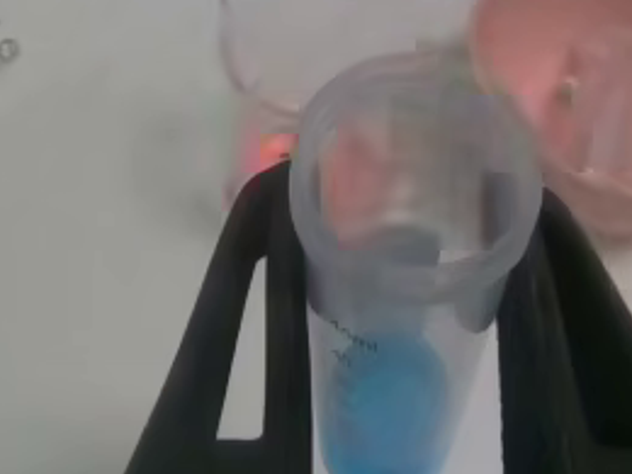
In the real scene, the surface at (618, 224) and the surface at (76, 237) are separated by 24.4 centimetres, point to point.
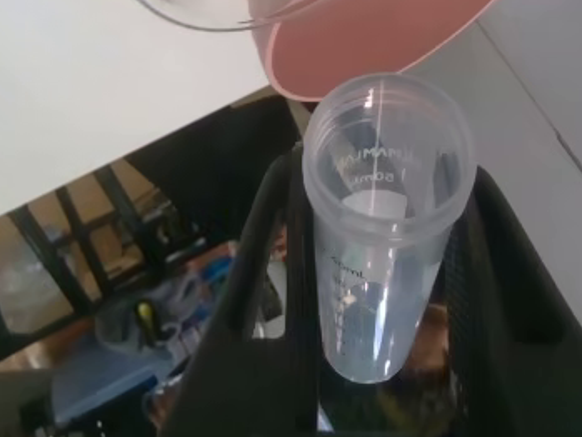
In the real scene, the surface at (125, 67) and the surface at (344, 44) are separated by 12.4 centimetres, point to point.
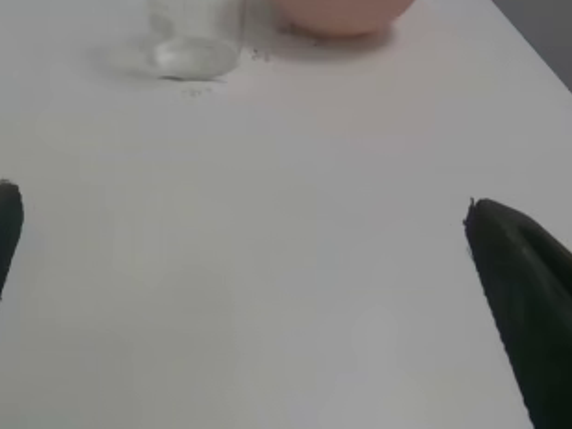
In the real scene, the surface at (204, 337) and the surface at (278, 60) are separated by 28.2 centimetres, point to point.
